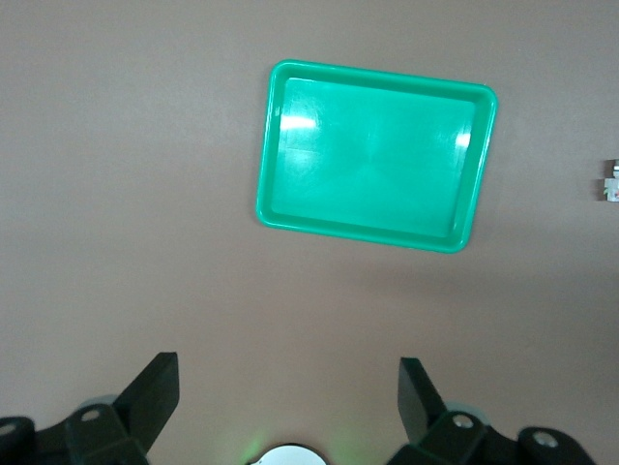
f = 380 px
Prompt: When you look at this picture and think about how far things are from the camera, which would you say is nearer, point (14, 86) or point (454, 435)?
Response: point (454, 435)

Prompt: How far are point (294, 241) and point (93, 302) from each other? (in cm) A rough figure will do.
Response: 38

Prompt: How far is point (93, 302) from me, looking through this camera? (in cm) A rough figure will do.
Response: 66

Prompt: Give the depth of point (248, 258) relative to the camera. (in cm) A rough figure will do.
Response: 63

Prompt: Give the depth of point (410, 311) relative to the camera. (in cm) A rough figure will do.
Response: 63

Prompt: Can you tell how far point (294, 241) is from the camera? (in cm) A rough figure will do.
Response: 62

